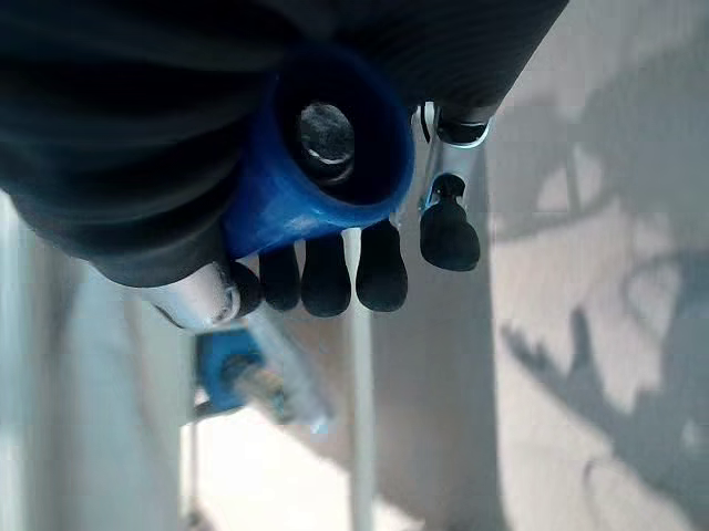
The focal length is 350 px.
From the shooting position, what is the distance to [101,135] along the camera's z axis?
44 mm

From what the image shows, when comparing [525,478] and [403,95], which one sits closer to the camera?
[403,95]

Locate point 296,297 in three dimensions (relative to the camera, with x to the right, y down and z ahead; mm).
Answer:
(-14, 5, 120)

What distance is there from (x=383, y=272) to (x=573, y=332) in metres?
0.421

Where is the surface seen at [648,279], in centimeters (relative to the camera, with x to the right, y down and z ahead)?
(33.0, -0.4, 37.1)

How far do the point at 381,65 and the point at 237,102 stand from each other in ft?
0.105

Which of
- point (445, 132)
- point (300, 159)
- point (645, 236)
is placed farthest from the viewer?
point (645, 236)

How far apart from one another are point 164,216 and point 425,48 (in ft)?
0.189

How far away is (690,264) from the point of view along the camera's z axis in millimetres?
345

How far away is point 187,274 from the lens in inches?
3.10

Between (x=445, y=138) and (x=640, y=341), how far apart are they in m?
0.409

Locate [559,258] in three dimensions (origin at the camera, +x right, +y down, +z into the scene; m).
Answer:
(0.277, -0.030, 0.436)

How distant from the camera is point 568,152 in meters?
0.430

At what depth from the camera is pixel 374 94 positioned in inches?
2.62

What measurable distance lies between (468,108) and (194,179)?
0.073m

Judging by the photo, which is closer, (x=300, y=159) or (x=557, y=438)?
(x=300, y=159)

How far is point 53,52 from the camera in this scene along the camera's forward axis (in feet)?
0.127

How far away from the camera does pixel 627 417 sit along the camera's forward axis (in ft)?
1.263

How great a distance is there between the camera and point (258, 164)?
0.203 feet

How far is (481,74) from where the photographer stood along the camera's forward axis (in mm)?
75

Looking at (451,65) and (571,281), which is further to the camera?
(571,281)

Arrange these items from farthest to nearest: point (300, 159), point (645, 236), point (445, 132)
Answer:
point (645, 236), point (445, 132), point (300, 159)
